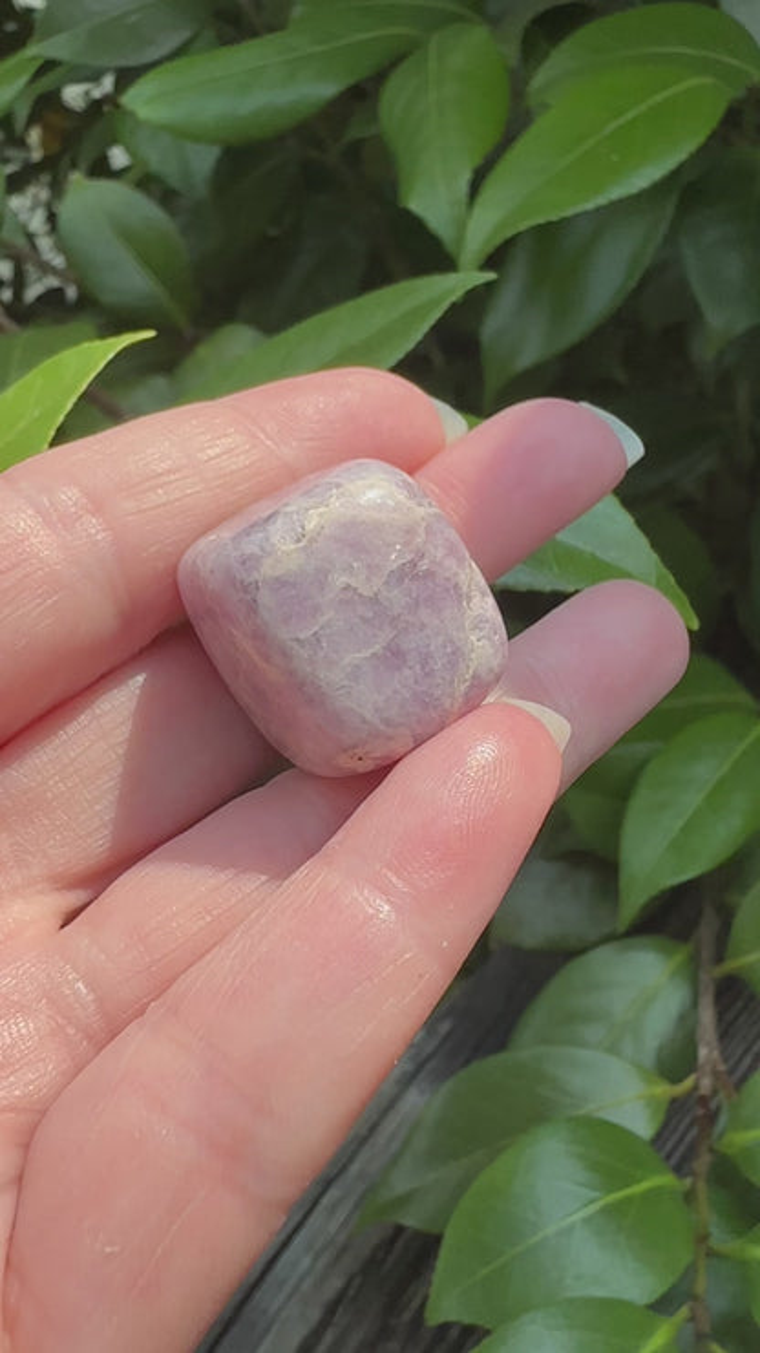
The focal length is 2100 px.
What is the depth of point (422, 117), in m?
0.330
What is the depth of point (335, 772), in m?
0.317
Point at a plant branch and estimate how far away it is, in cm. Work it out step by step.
Pixel: (706, 1121)
Edges: (698, 1352), (706, 898)
Size in the image = √((706 - 698)² + (1352 - 898)²) = 454 px
Actual size ≈ 7.3 cm
Depth = focal length × actual size / size in the image = 2100 × 7.3 / 454 = 33.8 cm
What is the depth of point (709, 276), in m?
0.348
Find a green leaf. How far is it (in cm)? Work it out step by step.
Pixel: (349, 335)
Edges: (192, 394), (488, 280)
Size in the image = √((488 - 192)² + (394 - 280)²) = 317 px
Actual size ≈ 5.0 cm
Depth = focal length × actual size / size in the image = 2100 × 5.0 / 317 = 33.1 cm
